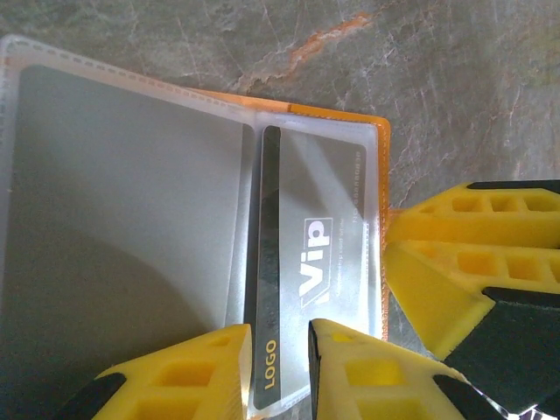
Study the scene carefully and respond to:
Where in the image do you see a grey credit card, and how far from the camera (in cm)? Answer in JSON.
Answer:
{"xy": [324, 254], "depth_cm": 12.1}

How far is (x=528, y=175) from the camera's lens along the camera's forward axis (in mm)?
320

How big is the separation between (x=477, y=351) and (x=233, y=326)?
7.8cm

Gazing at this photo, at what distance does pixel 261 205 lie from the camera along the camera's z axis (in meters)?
0.10

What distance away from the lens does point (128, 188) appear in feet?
0.27

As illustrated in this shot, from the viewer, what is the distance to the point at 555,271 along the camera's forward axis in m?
0.10

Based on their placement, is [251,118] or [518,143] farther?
[518,143]

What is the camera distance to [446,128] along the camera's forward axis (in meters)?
0.20

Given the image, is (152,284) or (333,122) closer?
(152,284)

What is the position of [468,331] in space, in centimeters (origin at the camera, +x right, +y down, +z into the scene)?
(5.8, 3.6, 10.3)

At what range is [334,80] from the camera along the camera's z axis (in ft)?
0.43

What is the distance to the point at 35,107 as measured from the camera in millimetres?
70

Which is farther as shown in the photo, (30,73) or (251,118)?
(251,118)

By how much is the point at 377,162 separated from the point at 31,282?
0.415 feet

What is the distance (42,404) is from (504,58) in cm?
32.8

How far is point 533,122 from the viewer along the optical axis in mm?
321

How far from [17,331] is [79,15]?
69 mm

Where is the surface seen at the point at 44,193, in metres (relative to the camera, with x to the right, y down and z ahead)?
(-0.048, -0.004, 0.071)
